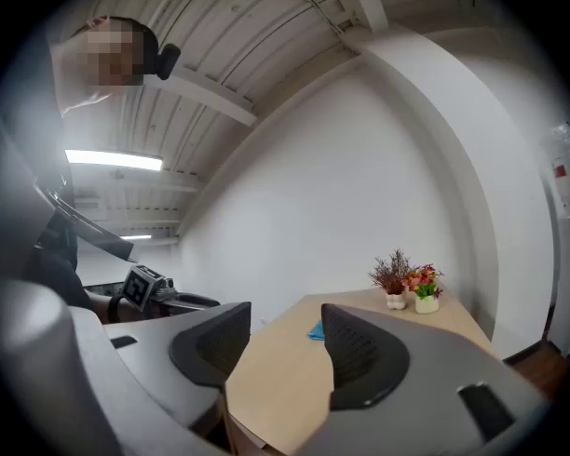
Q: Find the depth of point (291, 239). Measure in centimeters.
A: Around 134.1 centimeters.
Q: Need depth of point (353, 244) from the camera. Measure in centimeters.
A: It's 98.6 centimeters away.
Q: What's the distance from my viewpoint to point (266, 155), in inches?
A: Roughly 60.4 inches.
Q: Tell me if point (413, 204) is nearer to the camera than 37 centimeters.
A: No.
